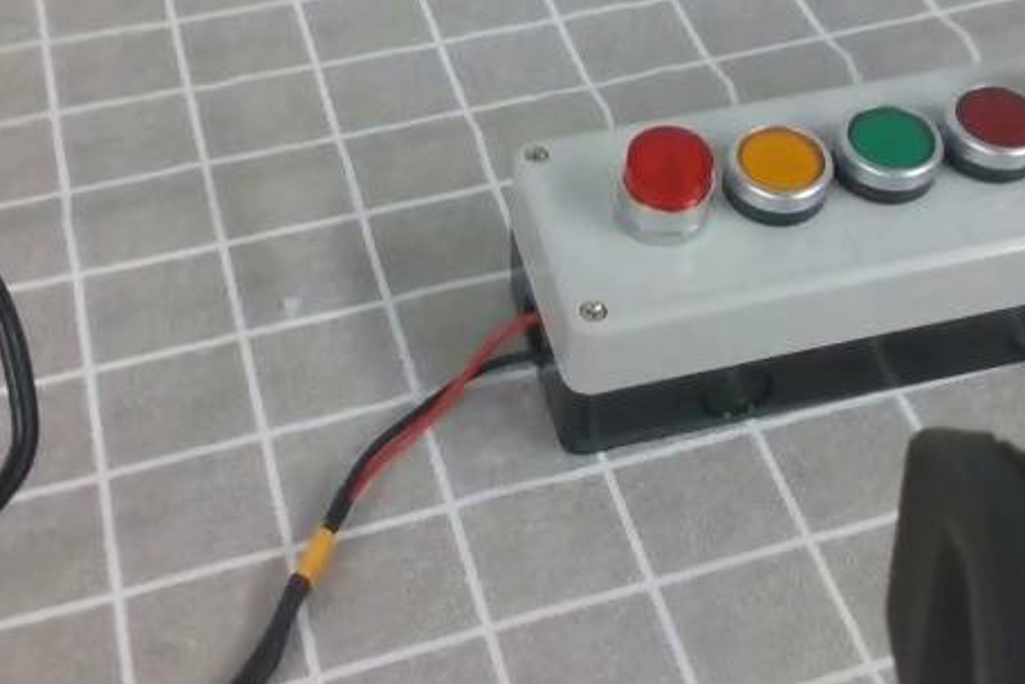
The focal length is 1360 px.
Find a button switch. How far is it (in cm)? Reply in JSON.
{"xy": [777, 171], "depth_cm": 37.1}
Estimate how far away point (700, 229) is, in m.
0.371
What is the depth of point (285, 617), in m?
0.369
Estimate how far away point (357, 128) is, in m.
0.491
